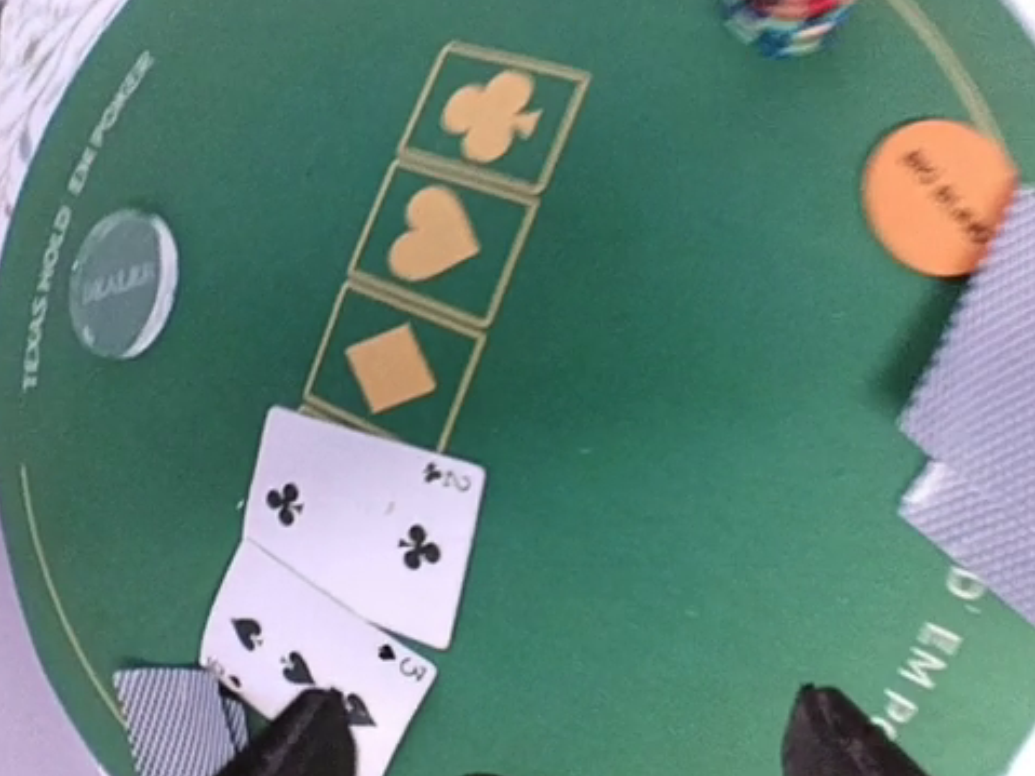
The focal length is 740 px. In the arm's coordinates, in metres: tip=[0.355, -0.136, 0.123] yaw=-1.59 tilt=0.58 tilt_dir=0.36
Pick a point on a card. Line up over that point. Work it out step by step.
Card: pixel (277, 638)
Where the gripper would land: (667, 564)
Gap right in the image ≈ -0.135 m
Gap up in the image ≈ -0.037 m
Image right, in the arm's axes = (cos(yaw), sin(yaw)) = (cos(-1.59), sin(-1.59)) = (-0.019, -1.000)
Image up, in the arm's axes = (-sin(yaw), cos(yaw)) = (1.000, -0.019)
Move = gap right × image right + gap up × image up = -0.135 × (-0.019, -1.000) + (-0.037) × (1.000, -0.019) = (-0.034, 0.136) m
Goal = tip + move = (0.355, -0.136) + (-0.034, 0.136) = (0.321, 0.000) m
Length of the move = √((-0.034)² + 0.136²) = 0.140 m
Lined up to begin with (within 0.02 m)? 0.140 ≥ 0.02, so no
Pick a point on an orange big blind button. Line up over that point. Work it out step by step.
Orange big blind button: pixel (941, 189)
Where the gripper would land: (667, 564)
Gap right in the image ≈ 0.086 m
Gap up in the image ≈ 0.110 m
Image right, in the arm's axes = (cos(yaw), sin(yaw)) = (cos(-1.59), sin(-1.59)) = (-0.019, -1.000)
Image up, in the arm's axes = (-sin(yaw), cos(yaw)) = (1.000, -0.019)
Move = gap right × image right + gap up × image up = 0.086 × (-0.019, -1.000) + 0.110 × (1.000, -0.019) = (0.108, -0.088) m
Goal = tip + move = (0.355, -0.136) + (0.108, -0.088) = (0.463, -0.224) m
Length of the move = √(0.108² + (-0.088)²) = 0.139 m
Lined up to begin with (within 0.02 m)? 0.139 ≥ 0.02, so no
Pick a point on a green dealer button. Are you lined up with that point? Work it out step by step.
Green dealer button: pixel (124, 277)
Where the gripper would land: (667, 564)
Gap right in the image ≈ -0.213 m
Gap up in the image ≈ 0.098 m
Image right, in the arm's axes = (cos(yaw), sin(yaw)) = (cos(-1.59), sin(-1.59)) = (-0.019, -1.000)
Image up, in the arm's axes = (-sin(yaw), cos(yaw)) = (1.000, -0.019)
Move = gap right × image right + gap up × image up = -0.213 × (-0.019, -1.000) + 0.098 × (1.000, -0.019) = (0.102, 0.211) m
Goal = tip + move = (0.355, -0.136) + (0.102, 0.211) = (0.457, 0.075) m
Length of the move = √(0.102² + 0.211²) = 0.234 m
Lined up (within 0.02 m)? 0.234 ≥ 0.02, so no
